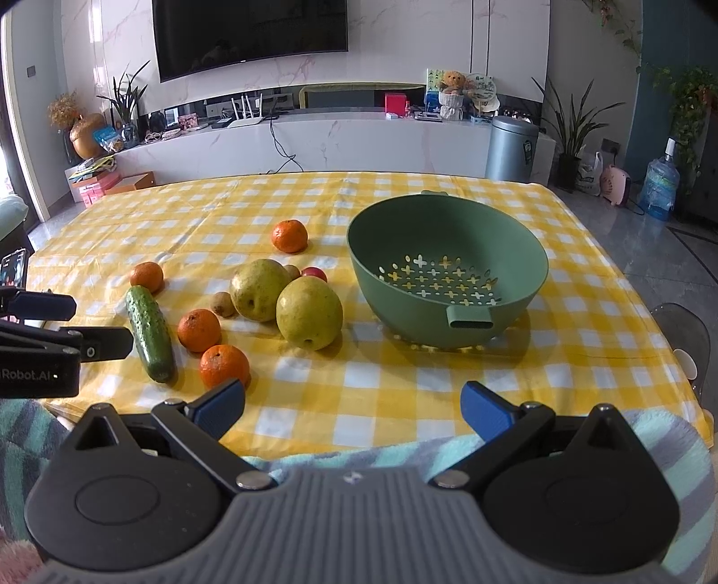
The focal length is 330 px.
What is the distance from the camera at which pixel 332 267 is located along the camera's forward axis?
1.331 ft

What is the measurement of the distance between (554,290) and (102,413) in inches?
17.05

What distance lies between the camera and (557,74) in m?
1.409

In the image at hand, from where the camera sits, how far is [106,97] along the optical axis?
1557mm

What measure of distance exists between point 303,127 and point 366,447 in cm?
175.3

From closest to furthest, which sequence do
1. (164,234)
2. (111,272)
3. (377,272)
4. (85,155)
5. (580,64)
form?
(377,272) < (111,272) < (164,234) < (580,64) < (85,155)

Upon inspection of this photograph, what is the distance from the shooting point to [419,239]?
0.394 meters

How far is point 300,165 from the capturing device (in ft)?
5.750

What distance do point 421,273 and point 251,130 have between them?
166.7 cm

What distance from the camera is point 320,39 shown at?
1406 mm

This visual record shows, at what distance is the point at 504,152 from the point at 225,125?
1.553 meters

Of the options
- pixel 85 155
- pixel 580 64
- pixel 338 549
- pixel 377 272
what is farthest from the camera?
pixel 85 155

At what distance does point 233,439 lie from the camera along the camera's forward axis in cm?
23.7

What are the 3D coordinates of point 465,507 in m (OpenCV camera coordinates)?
(0.019, 0.035, 0.047)

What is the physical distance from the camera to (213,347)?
268 millimetres

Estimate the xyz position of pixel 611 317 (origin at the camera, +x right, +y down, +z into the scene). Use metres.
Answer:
(0.316, 0.018, 0.324)

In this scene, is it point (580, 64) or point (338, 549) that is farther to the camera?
point (580, 64)

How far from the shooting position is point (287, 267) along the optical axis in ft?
1.219

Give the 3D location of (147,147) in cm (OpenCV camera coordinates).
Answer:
(-131.6, -98.9, 168.1)

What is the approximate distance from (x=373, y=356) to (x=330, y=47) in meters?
1.830

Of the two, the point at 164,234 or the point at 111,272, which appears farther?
the point at 164,234

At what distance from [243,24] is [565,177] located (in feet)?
6.821

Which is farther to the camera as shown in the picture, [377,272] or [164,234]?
[164,234]
